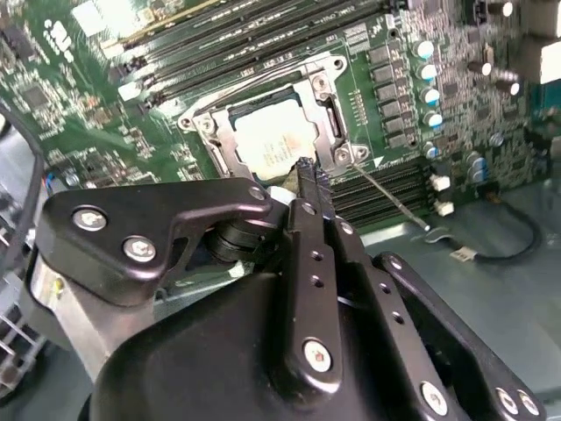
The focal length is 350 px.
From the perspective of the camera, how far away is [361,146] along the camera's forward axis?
21.6cm

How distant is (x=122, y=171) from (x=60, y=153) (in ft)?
0.125

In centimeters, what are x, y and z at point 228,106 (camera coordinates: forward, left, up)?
(19.8, 2.9, 5.8)

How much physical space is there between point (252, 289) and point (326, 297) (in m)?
0.017

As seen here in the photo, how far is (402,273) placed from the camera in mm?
112

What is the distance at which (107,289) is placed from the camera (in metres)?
0.068

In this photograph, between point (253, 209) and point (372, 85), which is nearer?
point (253, 209)

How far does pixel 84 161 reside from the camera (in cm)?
22.0

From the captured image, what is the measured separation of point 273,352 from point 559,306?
6.60 inches

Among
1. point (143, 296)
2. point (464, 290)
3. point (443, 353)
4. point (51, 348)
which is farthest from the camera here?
point (51, 348)

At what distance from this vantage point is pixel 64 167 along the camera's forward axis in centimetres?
22.2

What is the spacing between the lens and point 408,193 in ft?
0.761

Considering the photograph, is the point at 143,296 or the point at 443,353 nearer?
the point at 143,296

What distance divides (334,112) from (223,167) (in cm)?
7.5

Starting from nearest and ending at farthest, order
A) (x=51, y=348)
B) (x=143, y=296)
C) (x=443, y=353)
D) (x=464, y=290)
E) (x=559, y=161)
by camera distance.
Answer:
(x=143, y=296) < (x=443, y=353) < (x=464, y=290) < (x=559, y=161) < (x=51, y=348)

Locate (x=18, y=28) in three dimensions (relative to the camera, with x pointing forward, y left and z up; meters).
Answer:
(0.180, 0.136, 0.094)

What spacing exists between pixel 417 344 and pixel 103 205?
0.076 metres

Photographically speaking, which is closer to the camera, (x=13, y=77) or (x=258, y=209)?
(x=258, y=209)

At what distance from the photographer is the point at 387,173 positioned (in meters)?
0.224

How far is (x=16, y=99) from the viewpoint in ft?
0.654

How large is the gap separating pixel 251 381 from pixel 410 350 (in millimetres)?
36

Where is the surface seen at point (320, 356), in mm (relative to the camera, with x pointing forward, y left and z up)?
(62, -7, -26)

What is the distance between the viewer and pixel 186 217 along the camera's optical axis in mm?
87
